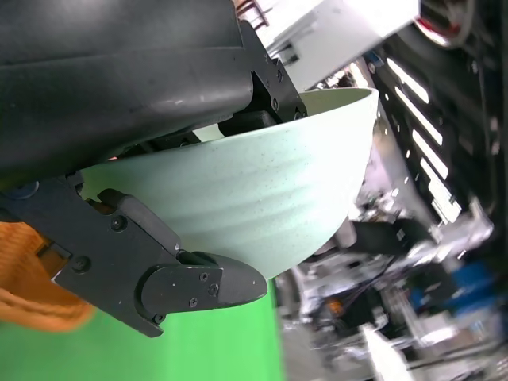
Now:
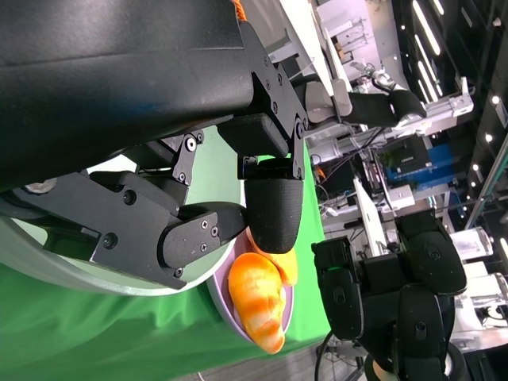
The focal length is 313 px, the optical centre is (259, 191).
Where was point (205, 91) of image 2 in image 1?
moved
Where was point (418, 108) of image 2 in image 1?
[427, 236]
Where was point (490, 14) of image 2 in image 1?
[488, 141]
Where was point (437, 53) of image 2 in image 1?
[444, 177]
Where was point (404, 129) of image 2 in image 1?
[419, 257]
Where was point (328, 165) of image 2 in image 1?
[340, 297]
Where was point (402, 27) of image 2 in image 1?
[407, 154]
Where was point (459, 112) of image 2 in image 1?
[477, 237]
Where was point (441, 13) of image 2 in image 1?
[441, 142]
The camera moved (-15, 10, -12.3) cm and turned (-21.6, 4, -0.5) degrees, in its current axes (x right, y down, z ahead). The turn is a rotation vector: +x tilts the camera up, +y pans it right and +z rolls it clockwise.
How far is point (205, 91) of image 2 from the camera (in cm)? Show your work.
Match in image 1: it moved, so can't triangulate
Estimated depth ≈ 9.2 cm
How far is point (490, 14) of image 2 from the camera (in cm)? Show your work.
Match in image 1: (488, 141)
Lens distortion: small
Corrected for the turn = (488, 141) rotated by (21.6, -4, 0.5) degrees = (486, 14)
Shift in x = 486 - 490 = -4 px, too small to triangulate
Estimated depth ≈ 411.6 cm
